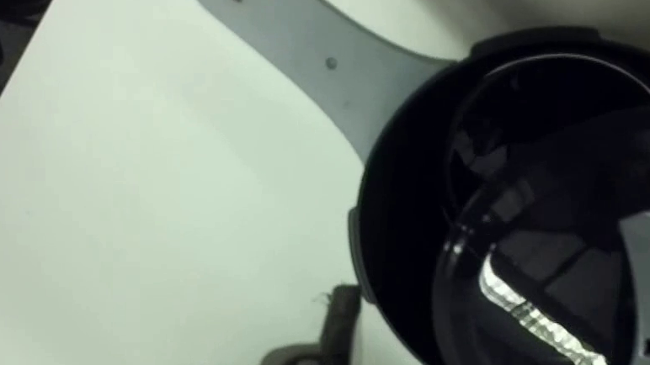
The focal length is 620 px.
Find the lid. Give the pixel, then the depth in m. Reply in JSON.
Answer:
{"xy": [556, 261], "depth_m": 0.155}

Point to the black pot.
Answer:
(403, 220)

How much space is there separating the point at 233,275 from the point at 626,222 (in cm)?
21.5

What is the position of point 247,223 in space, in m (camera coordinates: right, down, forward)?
(-0.037, 0.020, 0.307)

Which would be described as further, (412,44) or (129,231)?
(129,231)

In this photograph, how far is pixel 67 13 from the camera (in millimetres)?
308

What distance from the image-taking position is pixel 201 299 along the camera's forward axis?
13.10 inches

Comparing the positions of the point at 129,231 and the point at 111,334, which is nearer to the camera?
the point at 129,231

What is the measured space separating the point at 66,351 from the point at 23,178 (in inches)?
4.25

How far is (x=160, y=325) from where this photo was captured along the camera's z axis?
348 millimetres

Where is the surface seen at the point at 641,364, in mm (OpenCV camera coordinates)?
(83, 48, 151)

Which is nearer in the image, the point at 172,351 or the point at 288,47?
the point at 288,47

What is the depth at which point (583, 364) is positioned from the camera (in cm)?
16.0

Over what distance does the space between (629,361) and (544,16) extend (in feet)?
0.441

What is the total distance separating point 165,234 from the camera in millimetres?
327

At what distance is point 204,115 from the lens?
0.298 metres

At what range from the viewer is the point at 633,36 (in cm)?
22.1

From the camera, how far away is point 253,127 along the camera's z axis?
0.952 feet

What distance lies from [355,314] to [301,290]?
0.555ft
